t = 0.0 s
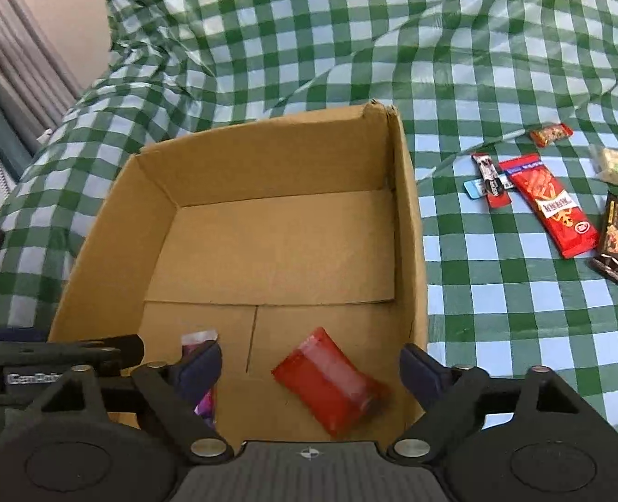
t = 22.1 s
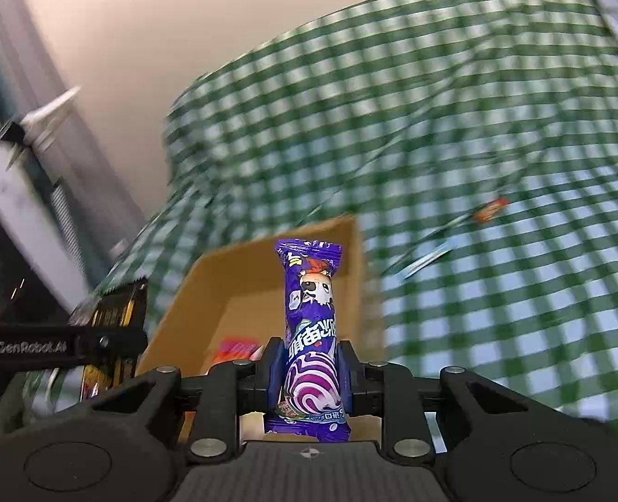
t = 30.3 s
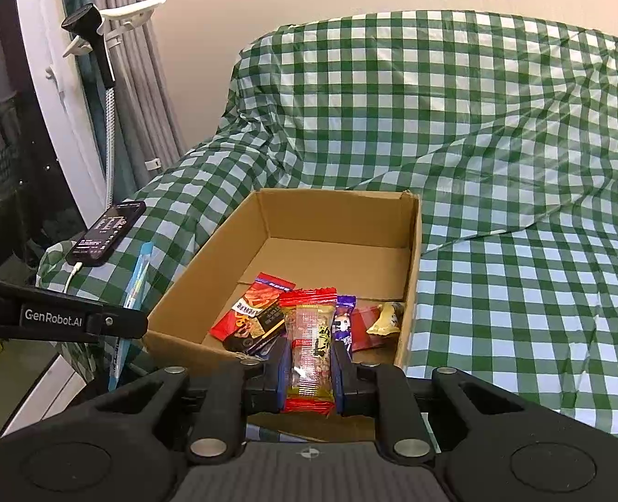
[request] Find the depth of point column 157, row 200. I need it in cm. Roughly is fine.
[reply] roughly 55 cm
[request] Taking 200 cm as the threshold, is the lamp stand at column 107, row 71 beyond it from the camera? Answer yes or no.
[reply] no
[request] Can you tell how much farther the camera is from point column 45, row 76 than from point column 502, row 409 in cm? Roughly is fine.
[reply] roughly 74 cm
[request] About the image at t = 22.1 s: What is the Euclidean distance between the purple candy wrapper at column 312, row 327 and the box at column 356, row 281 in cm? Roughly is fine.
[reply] roughly 25 cm
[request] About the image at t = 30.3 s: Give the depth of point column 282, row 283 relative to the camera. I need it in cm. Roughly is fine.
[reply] roughly 52 cm
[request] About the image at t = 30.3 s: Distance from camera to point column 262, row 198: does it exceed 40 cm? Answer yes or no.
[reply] yes
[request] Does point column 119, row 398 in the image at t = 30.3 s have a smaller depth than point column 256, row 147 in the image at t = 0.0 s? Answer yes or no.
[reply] yes
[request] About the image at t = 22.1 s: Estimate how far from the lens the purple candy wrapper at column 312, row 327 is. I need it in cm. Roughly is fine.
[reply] roughly 13 cm
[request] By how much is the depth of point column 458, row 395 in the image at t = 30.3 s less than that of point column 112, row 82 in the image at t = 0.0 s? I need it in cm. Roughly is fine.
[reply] 39 cm
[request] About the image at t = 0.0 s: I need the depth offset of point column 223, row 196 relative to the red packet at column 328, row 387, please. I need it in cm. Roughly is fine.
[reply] roughly 15 cm
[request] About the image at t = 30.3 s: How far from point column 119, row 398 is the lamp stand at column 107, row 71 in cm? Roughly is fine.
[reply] roughly 96 cm
